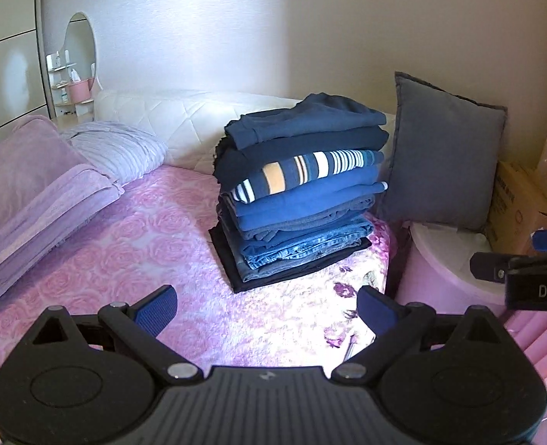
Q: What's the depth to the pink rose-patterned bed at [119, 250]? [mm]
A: About 758 millimetres
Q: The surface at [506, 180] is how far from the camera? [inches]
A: About 27.1 inches
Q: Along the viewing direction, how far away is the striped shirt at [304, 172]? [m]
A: About 0.514 metres
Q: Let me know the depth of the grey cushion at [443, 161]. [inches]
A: About 28.3 inches
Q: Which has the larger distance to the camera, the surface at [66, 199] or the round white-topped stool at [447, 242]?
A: The round white-topped stool at [447, 242]
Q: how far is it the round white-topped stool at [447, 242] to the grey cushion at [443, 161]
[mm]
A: About 247 millimetres
